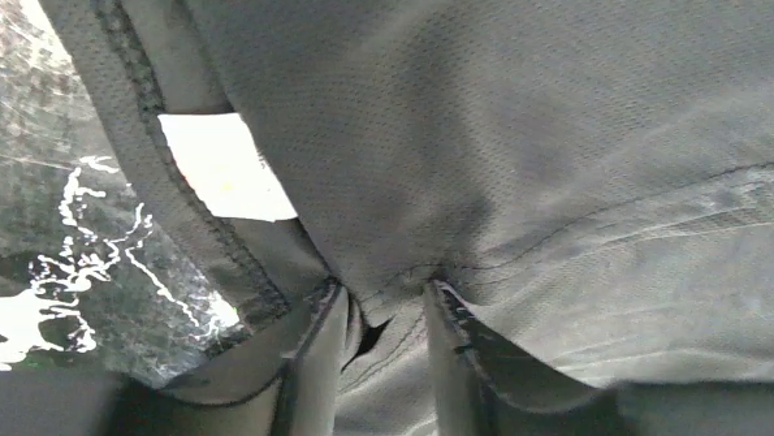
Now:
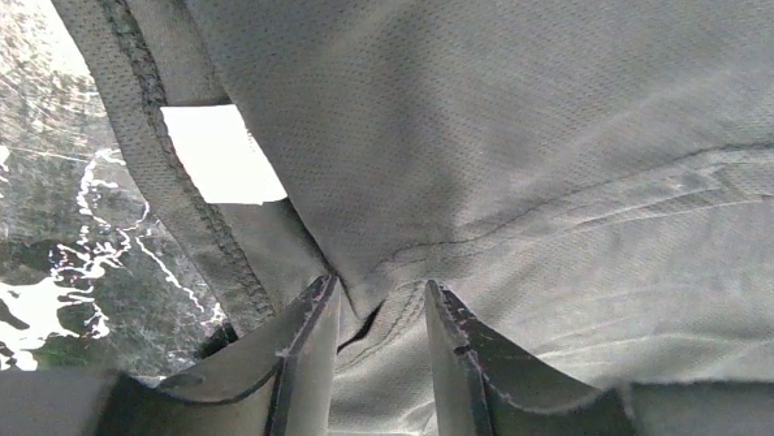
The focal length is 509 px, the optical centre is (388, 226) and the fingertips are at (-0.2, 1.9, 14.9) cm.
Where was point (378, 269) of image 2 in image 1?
[390, 285]
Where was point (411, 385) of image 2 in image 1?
[416, 402]
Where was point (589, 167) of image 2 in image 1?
[620, 183]
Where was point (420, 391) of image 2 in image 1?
[426, 408]
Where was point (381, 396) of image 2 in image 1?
[385, 413]
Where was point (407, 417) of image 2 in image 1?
[411, 434]
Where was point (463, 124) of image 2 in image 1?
[493, 139]
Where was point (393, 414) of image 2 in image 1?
[396, 431]
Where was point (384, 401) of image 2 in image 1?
[387, 418]
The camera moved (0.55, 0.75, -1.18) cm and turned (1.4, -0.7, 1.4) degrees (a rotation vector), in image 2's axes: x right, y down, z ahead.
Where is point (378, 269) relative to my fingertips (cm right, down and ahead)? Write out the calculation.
In image 1: (390, 285)
Lens distortion: small
With the camera's turn undone = (390, 285) rotated by (-1.4, 0.7, -1.4) degrees = (398, 298)
Parallax in y = 298 - 269 = 29 px
Pixels from centre = 298 - 226 = 72 px
Depth = (focal length * move down - pixels from centre * move ahead) / parallax = (509 * 0.75 - 72 * (-1.18)) / 29 = (381.75 - (-84.96)) / 29 = 466.71 / 29 = 16.1 cm
Right of the camera = (x - centre x) * depth / focal length = (378 - 388) * 16.1 / 509 = -0.3 cm
Down from the camera = (y - centre y) * depth / focal length = (269 - 226) * 16.1 / 509 = 1.4 cm
From the fingertips = (right, down, depth) - fingertips = (-0.3, 1.4, 16.1) - (-0.2, 1.9, 14.9) = (-0.1, -0.5, 1.2) cm
Is that point where the fingertips would close? maybe
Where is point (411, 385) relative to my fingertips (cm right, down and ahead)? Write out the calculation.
In image 1: (416, 402)
Lens distortion: small
With the camera's turn undone = (416, 402) rotated by (-1.4, 0.7, -1.4) degrees = (427, 415)
Parallax in y = 415 - 385 = 30 px
Pixels from centre = 415 - 226 = 189 px
Depth = (focal length * move down - pixels from centre * move ahead) / parallax = (509 * 0.75 - 189 * (-1.18)) / 30 = (381.75 - (-223.02)) / 30 = 604.77 / 30 = 20.2 cm
Right of the camera = (x - centre x) * depth / focal length = (411 - 388) * 20.2 / 509 = 0.9 cm
Down from the camera = (y - centre y) * depth / focal length = (385 - 226) * 20.2 / 509 = 6.3 cm
From the fingertips = (right, down, depth) - fingertips = (0.9, 6.3, 20.2) - (-0.2, 1.9, 14.9) = (1.1, 4.4, 5.3) cm
Is that point where the fingertips would close? no
